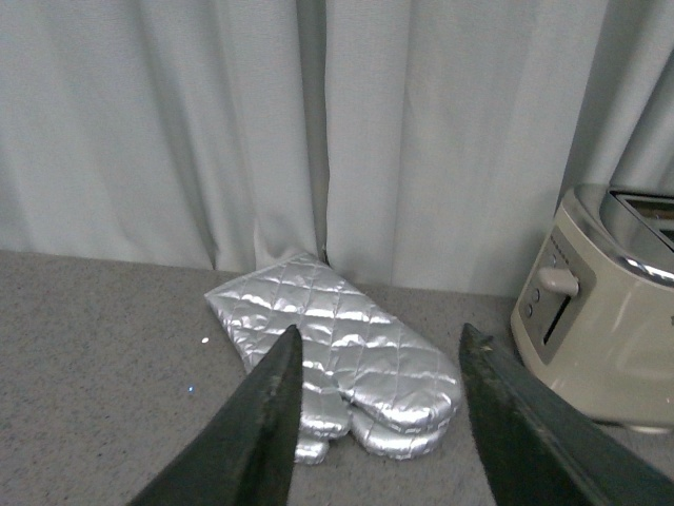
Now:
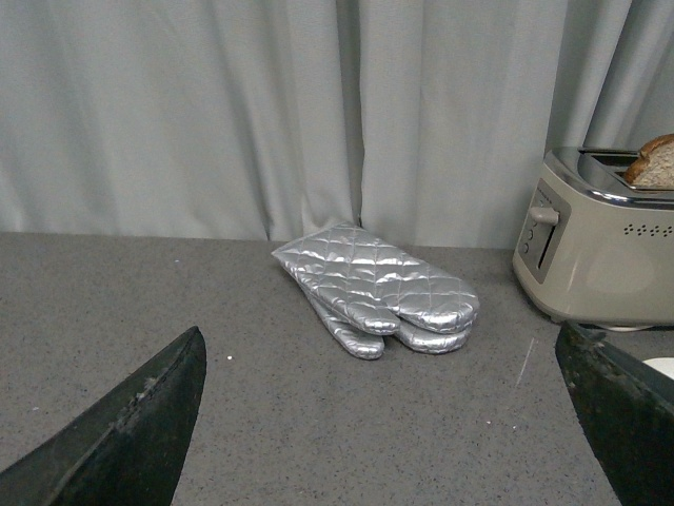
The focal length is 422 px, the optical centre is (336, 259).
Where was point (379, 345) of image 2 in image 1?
[321, 447]
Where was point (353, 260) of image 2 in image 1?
[307, 311]
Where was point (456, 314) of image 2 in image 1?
[428, 412]
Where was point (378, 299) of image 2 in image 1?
[330, 374]
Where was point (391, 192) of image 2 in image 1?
[363, 223]
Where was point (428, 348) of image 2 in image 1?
[387, 453]
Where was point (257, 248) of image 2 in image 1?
[196, 280]
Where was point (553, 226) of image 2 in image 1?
[569, 296]
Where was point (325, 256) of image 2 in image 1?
[273, 303]
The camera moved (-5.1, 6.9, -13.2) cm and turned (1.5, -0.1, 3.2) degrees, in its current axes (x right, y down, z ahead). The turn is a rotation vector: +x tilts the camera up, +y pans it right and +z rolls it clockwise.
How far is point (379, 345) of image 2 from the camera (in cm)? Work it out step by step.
Match in image 1: (321, 447)
Lens distortion: small
With the camera's turn undone = (321, 447) rotated by (-1.5, 0.1, -3.2) degrees = (333, 461)
Shift in y = 461 − 345 = 116 px
Pixels from centre = 461 − 259 = 202 px
Depth = (focal length × move down − pixels from centre × move ahead) / shift = (422 × 6.9 − 202 × (-13.2)) / 116 = (2911.8 − (-2666.4)) / 116 = 5578.2 / 116 = 48.1 cm
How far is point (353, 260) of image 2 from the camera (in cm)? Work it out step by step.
Match in image 1: (307, 311)
Lens distortion: small
With the camera's turn undone = (307, 311) rotated by (-1.5, 0.1, -3.2) degrees = (311, 324)
Shift in y = 324 − 260 = 64 px
Pixels from centre = 324 − 259 = 65 px
Depth = (focal length × move down − pixels from centre × move ahead) / shift = (422 × 6.9 − 65 × (-13.2)) / 64 = (2911.8 − (-858)) / 64 = 3769.8 / 64 = 58.9 cm
